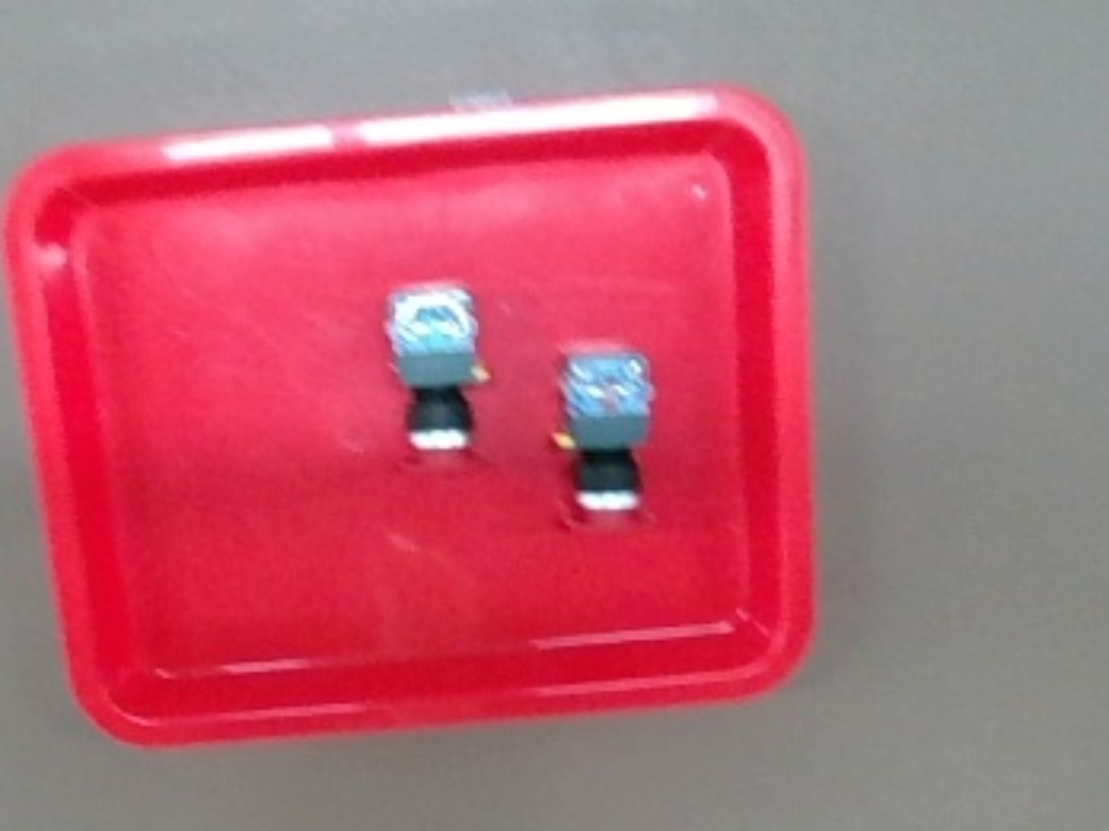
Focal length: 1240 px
Question: 80 cm of clearance, enough for the red tray?
Answer: yes

Question: What's the distance from my viewpoint to the red tray?
Answer: 57.1 cm

